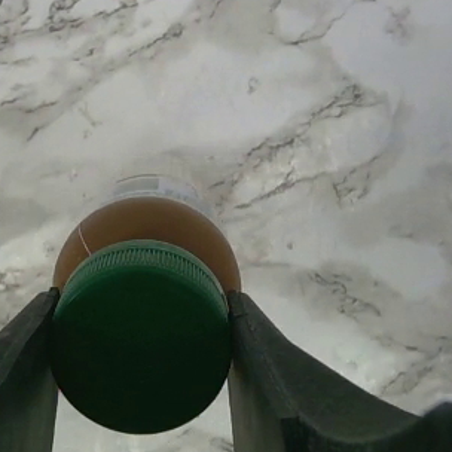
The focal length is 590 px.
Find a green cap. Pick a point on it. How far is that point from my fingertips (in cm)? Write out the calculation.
Where the fingertips would meet: pixel (149, 308), depth ≈ 14.9 cm
Green cap: pixel (140, 350), depth ≈ 12.8 cm
Ahead = object depth − fingertip depth = 12.8 − 14.9 = -2.1 cm
Right of the fingertips ≈ -0.1 cm
Down from the fingertips ≈ 0.6 cm
Total distance = √(ahead² + right² + down²) = √((-2.1)² + (-0.1)² + 0.6²) = 2.2 cm
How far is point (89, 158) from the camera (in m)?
0.31
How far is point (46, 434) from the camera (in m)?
0.12
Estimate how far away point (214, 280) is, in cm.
14.4
